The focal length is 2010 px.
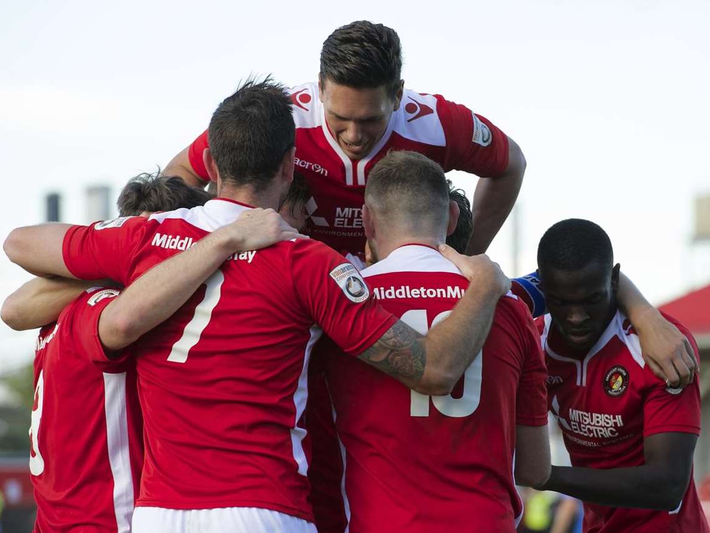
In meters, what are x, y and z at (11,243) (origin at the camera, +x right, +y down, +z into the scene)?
(-1.38, -0.09, 8.08)

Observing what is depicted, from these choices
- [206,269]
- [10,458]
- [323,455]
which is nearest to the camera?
[206,269]

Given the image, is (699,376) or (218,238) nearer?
(218,238)

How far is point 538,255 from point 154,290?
313 centimetres

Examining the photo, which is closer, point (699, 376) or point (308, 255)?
point (308, 255)

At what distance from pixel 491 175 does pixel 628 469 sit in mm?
2372

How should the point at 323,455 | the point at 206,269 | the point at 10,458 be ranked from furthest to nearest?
the point at 10,458
the point at 323,455
the point at 206,269

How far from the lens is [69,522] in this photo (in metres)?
8.17

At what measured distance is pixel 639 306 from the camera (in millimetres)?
10073

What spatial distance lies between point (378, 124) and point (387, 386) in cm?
247

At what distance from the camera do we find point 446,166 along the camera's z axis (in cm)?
1080

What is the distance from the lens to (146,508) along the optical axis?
732 centimetres

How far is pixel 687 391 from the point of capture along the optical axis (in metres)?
9.74

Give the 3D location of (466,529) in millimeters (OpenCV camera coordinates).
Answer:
(408, 958, 7333)

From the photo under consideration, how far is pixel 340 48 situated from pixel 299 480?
2905 millimetres

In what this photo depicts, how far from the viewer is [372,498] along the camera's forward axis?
7508mm

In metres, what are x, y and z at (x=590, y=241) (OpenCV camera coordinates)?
(1.13, -0.12, 9.67)

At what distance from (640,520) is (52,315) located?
3.42 metres

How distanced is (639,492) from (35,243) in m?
3.09

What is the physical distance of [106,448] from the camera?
26.7 feet

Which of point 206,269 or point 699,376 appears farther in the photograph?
point 699,376

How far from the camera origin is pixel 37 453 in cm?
847

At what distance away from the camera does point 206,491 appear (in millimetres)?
7148
